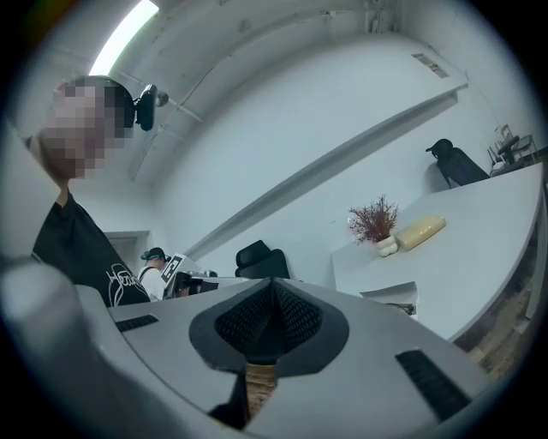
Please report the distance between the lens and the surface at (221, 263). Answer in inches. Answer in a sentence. The range from the camera to the surface at (221, 263) is 57.6 in.
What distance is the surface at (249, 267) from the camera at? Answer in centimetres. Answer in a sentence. The surface at (249, 267) appears at a camera distance of 118.3 cm.
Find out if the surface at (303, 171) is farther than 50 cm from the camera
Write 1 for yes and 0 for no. 1
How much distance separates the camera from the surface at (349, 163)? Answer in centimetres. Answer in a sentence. From the lens, the surface at (349, 163) is about 99.0 cm away.
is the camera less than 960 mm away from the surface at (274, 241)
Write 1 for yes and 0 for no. 0
